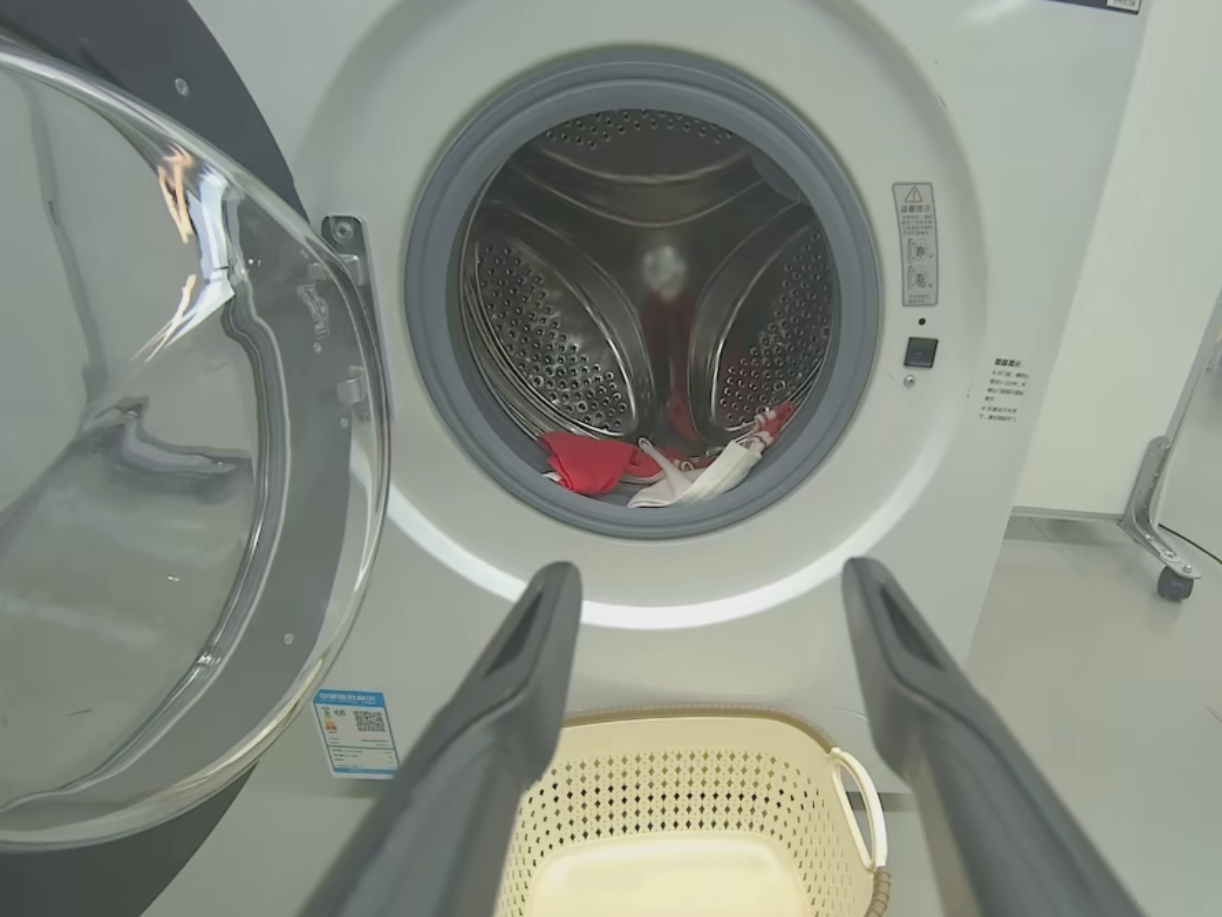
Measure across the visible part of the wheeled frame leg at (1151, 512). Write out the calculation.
Physical size ≈ 24.4 cm
Edges: (1141, 465), (1171, 600)
Apparent size = √((1171 - 1141)² + (600 - 465)²) = 138 px
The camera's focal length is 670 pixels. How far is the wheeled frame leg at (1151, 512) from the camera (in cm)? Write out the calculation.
Distance = focal length × physical size / apparent size = 670 × 24.4 / 138 = 118.5 cm
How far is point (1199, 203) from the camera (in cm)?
97.8
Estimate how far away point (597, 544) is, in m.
0.544
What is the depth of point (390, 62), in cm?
39.6
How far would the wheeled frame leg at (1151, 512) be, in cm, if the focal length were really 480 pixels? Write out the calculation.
Distance = focal length × physical size / apparent size = 480 × 24.4 / 138 = 84.9 cm
